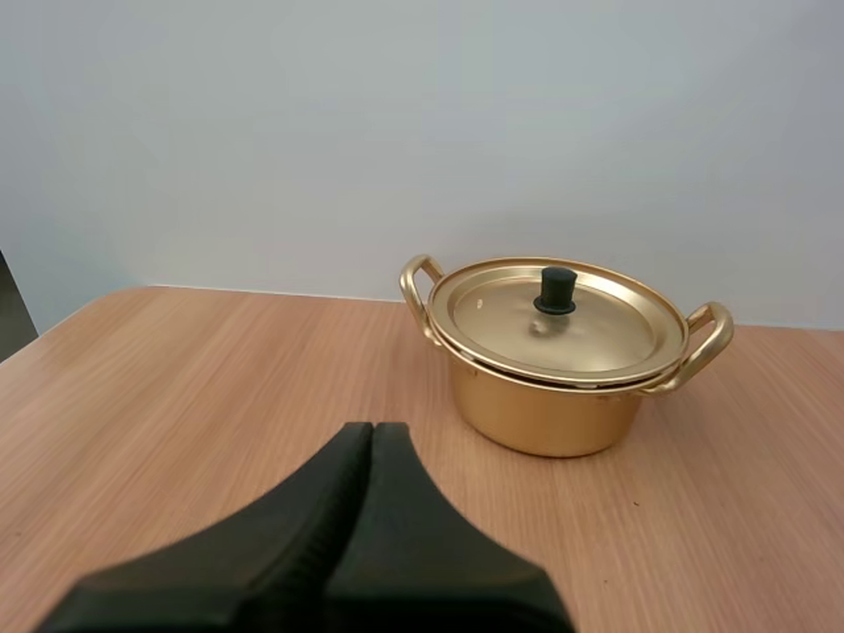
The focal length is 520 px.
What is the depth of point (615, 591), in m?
0.246
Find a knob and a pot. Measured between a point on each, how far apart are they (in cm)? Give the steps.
Knob: at (558, 280), depth ~ 32.3 cm
Pot: at (558, 346), depth ~ 30.2 cm
Offset in the image plane ~ 4.1 cm
Depth offset = 32.3 - 30.2 = 2.1 cm
Total distance = sqrt(offset in the image plane**2 + depth offset**2) = sqrt(4.1**2 + 2.1**2) = 4.6 cm
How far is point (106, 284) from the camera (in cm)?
52.8
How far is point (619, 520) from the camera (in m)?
0.283
